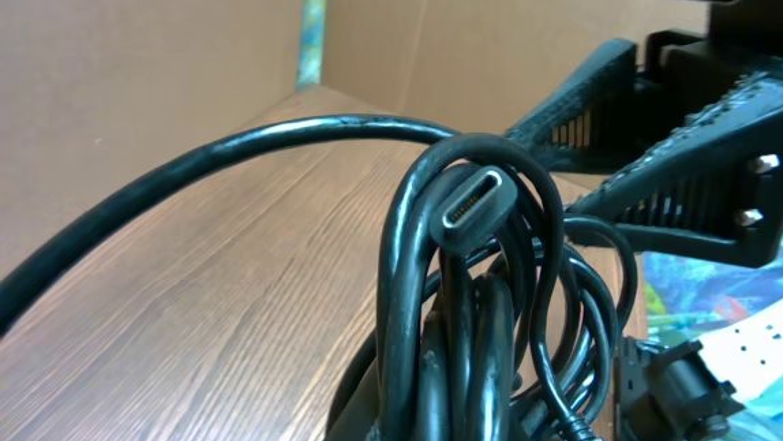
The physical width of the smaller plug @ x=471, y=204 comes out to 0.011 m.
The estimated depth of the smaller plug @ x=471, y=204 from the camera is 0.088 m.
